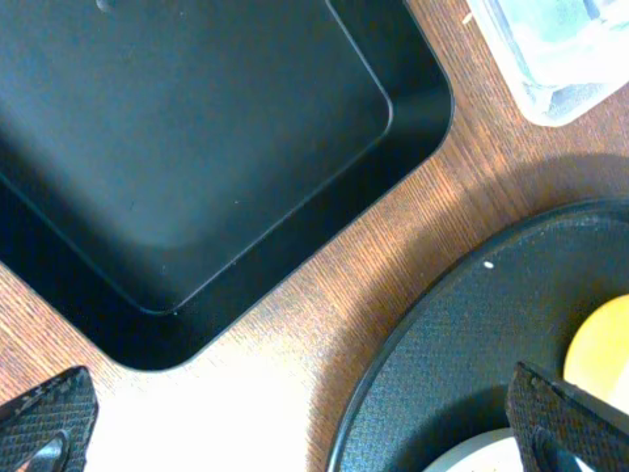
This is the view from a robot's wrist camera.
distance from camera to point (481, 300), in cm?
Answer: 27cm
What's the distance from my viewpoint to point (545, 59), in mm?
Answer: 238mm
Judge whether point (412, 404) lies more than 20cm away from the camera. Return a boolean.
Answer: true
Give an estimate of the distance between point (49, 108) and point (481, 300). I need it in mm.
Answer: 258mm
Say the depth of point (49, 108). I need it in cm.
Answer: 19cm
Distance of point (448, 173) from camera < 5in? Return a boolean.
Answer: false
